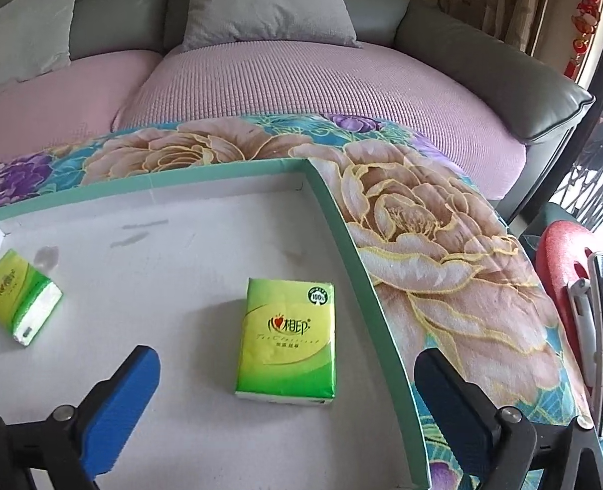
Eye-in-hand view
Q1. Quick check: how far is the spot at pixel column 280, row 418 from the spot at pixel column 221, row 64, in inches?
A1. ~21.3 in

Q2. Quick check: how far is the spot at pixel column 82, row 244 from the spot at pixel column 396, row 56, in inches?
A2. ~30.4 in

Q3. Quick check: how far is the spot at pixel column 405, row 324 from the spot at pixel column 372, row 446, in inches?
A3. ~3.0 in

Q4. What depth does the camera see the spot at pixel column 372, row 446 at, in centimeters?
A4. ~13.2 cm

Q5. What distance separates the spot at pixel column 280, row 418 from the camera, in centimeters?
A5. ~13.8 cm

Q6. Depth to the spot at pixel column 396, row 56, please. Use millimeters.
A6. ~642 mm

